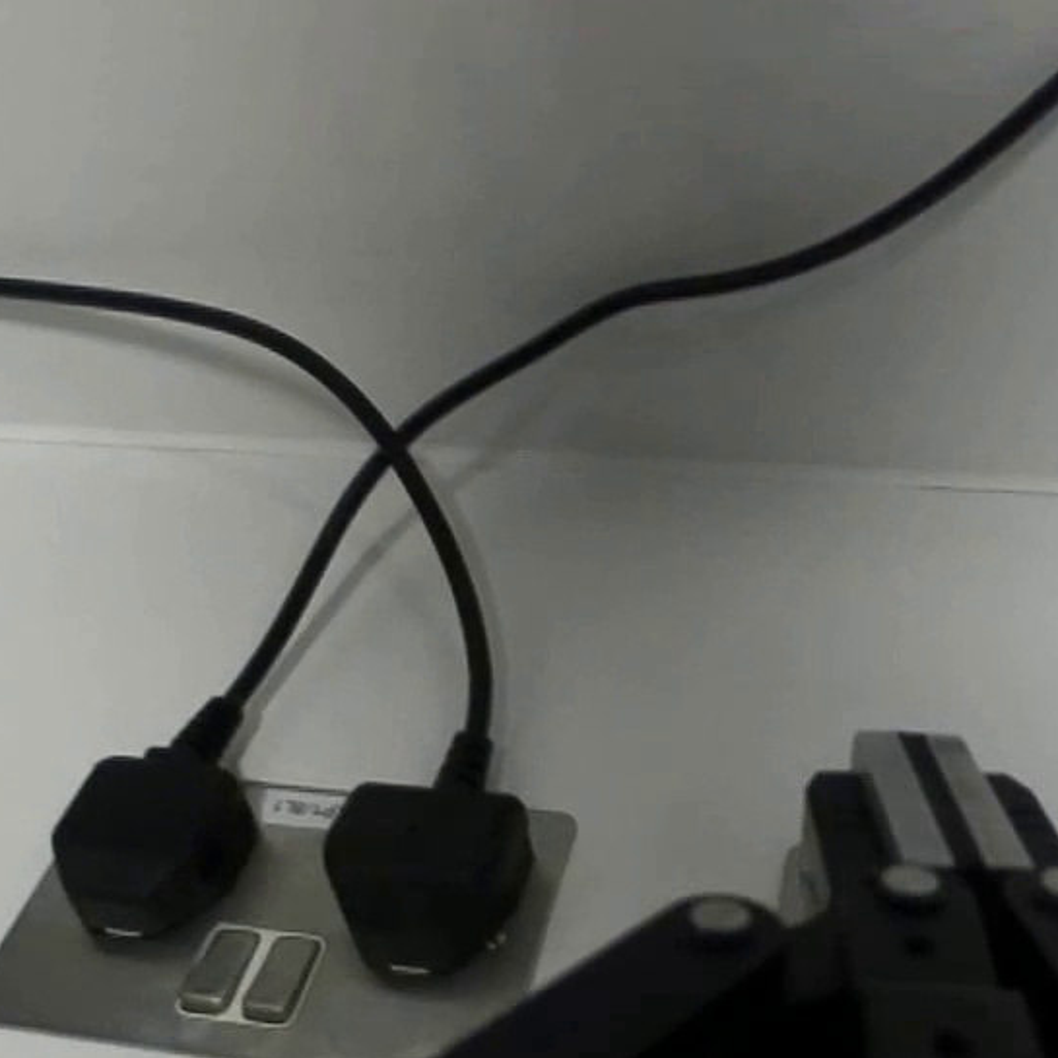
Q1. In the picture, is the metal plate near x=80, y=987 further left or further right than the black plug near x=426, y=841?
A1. left

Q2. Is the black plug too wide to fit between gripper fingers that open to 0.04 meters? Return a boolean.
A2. true

